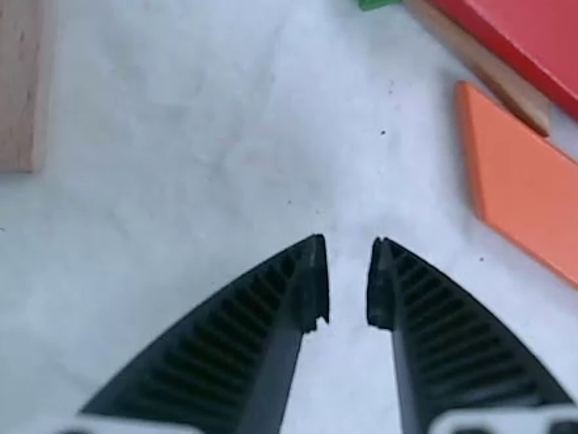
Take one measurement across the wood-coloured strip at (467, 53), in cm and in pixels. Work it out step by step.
Physical span ≈ 4.6 cm
Opposite edges: (404, 1), (549, 121)
Span in the image = √((549 - 404)² + (121 - 1)²) = 188 px
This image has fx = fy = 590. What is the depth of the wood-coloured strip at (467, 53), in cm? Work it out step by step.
Distance = focal length × physical span / span in the image = 590 × 4.6 / 188 = 14.4 cm
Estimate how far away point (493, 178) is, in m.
0.141
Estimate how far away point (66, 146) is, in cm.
14.2
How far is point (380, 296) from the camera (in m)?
0.116
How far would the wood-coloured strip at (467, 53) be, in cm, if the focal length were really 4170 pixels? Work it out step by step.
Distance = focal length × physical span / span in the image = 4170 × 4.6 / 188 = 102.0 cm
